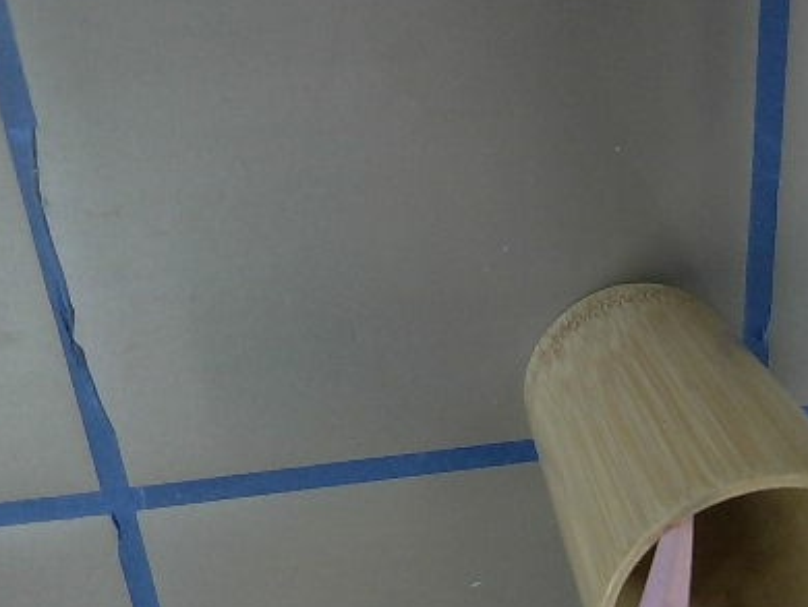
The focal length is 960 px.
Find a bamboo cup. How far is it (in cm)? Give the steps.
Position in the image: (659, 423)
Opposite edges: (584, 604), (807, 417)
Size in the image = sqrt((807 - 584)**2 + (604 - 417)**2) = 291 px
Actual size ~ 7.8 cm
Distance = focal length * actual size / size in the image = 960 * 7.8 / 291 = 25.7 cm
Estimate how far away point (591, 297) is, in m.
0.339
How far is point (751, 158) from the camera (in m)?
0.325
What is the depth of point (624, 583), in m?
0.254
